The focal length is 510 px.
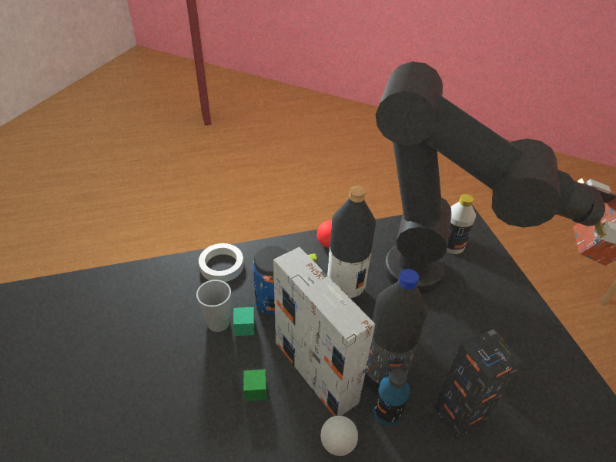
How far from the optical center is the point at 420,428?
95.1 cm

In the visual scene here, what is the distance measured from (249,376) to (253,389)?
0.03 m

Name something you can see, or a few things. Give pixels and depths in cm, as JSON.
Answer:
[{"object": "block", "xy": [243, 321], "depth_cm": 106.2}, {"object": "bottle", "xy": [460, 224], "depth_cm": 120.6}]

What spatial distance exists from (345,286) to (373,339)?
202 mm

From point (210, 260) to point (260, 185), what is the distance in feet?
5.52

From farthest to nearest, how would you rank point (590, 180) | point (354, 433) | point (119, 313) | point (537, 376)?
point (119, 313) > point (537, 376) > point (590, 180) > point (354, 433)

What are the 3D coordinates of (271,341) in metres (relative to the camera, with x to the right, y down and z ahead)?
(-0.078, 0.236, 1.078)

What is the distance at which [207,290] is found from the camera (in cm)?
106.9

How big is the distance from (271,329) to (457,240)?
19.96 inches

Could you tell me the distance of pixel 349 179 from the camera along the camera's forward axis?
2.95 m

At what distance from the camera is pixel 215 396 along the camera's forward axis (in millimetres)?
985

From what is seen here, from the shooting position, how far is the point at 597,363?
2.11m

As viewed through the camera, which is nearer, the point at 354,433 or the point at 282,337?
the point at 354,433

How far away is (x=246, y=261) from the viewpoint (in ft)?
4.07

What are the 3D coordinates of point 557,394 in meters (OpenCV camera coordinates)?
(0.497, 0.326, 1.008)

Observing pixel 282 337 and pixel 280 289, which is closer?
pixel 280 289

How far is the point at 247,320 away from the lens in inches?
41.88

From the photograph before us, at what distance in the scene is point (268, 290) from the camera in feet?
3.48
